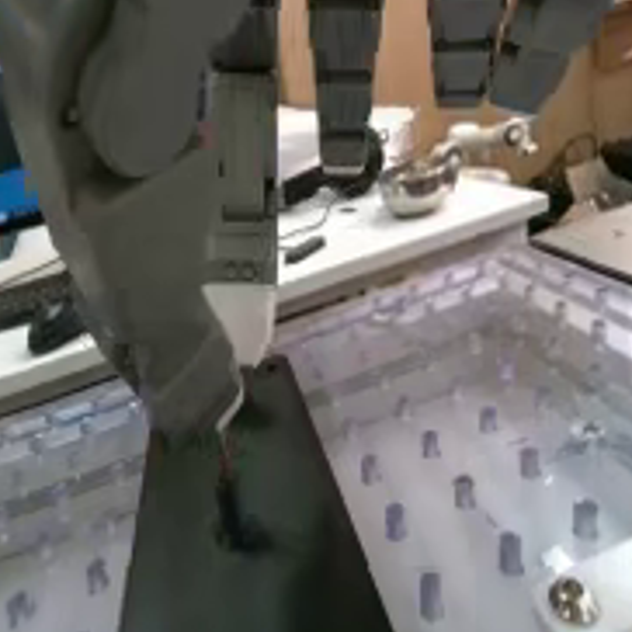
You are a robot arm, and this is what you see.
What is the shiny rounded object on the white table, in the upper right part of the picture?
It looks like a shiny metal bowl.
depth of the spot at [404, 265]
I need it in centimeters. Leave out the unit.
62.4
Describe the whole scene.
A grey robot hand fills the upper left, with a dark flat panel below it. Underneath is a clear plastic surface with rows of purplish pegs or bumps. Behind it are white tables with various items on them and a brown wall.
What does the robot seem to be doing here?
It seems to be holding or reaching for a dark flat panel, though the exact task isn't clear.
